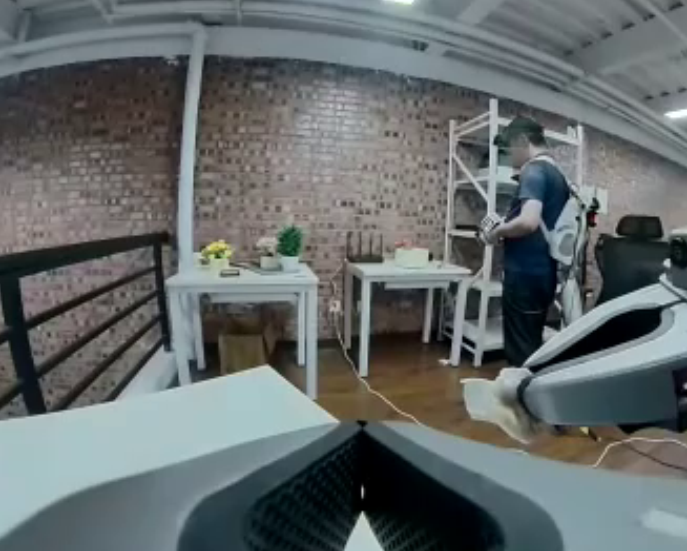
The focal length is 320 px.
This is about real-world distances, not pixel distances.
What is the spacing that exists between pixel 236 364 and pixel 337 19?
8.393 ft

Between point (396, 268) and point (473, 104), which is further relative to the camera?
point (473, 104)

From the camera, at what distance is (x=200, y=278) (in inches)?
65.81

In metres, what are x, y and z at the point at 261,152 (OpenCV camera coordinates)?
(-0.637, -0.947, 2.323)

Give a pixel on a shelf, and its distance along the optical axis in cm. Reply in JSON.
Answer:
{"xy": [501, 181], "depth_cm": 206.7}

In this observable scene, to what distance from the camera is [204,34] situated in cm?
194.7

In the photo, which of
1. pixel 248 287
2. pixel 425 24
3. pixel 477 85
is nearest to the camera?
pixel 248 287

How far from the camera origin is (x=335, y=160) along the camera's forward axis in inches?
96.49

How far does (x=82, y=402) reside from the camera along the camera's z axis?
165.9cm

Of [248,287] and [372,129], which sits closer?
[248,287]

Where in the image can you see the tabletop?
[45, 461]

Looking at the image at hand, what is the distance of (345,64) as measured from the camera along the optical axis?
7.511ft

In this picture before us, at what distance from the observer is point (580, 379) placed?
121mm

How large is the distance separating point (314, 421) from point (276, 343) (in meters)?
2.173

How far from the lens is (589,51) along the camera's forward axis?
7.508 feet

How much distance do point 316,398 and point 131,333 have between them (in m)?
1.636

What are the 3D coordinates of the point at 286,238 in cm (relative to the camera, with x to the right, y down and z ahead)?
(-33.0, -21.3, 182.0)

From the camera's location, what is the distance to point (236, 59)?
216.0 centimetres

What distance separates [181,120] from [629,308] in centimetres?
274.0
